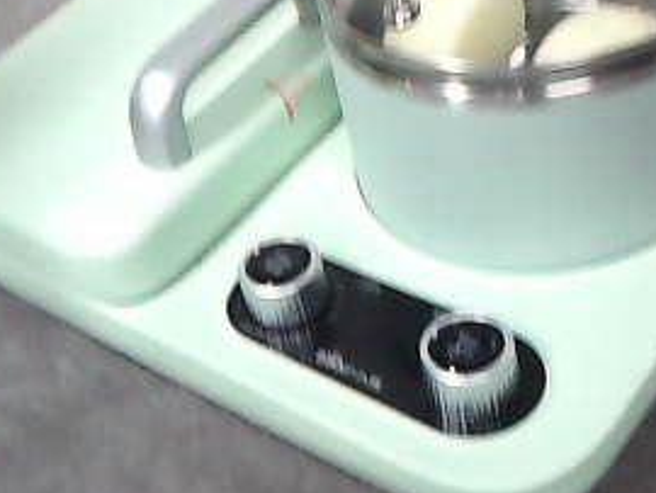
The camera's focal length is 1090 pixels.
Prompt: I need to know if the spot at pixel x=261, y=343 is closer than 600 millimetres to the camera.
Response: Yes.

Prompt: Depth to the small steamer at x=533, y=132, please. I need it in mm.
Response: 377 millimetres.

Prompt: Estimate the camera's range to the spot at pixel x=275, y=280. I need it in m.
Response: 0.418 metres.

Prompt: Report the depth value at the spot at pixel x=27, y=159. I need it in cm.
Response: 47.9 centimetres.

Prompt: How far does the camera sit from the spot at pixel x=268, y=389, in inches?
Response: 16.0 inches.

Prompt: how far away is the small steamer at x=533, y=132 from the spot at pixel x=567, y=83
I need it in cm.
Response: 2.0 centimetres.

